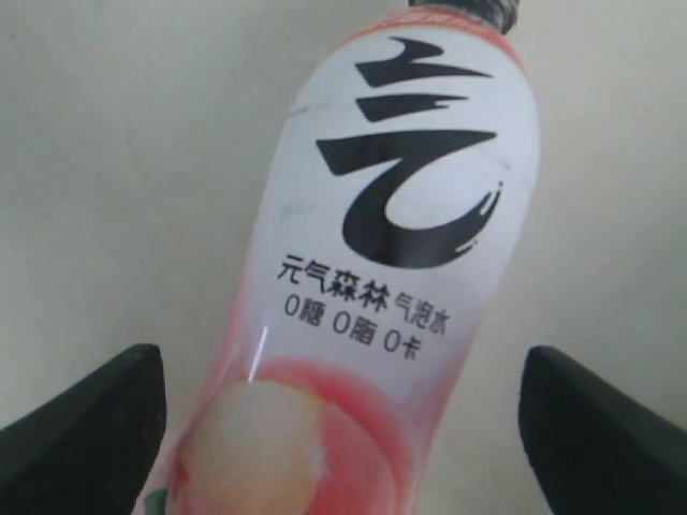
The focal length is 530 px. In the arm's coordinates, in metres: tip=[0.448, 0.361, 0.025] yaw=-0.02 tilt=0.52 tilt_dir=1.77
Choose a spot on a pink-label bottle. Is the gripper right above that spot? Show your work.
Pink-label bottle: pixel (397, 269)
Where the gripper would land: (348, 384)
Offset right in the image ≈ 0.011 m
Offset up in the image ≈ 0.024 m
Image right, in the arm's axes = (cos(yaw), sin(yaw)) = (cos(-0.02), sin(-0.02)) = (1.000, -0.020)
Image up, in the arm's axes = (-sin(yaw), cos(yaw)) = (0.020, 1.000)
Move = offset right * image right + offset up * image up = 0.011 * (1.000, -0.020) + 0.024 * (0.020, 1.000) = (0.011, 0.024) m
Target = tip + move = (0.448, 0.361) + (0.011, 0.024) = (0.459, 0.385) m
Distance to move = sqrt(0.011^2 + 0.024^2) = 0.026 m
Lined up (within 0.02 m)? 0.026 >= 0.02, so no
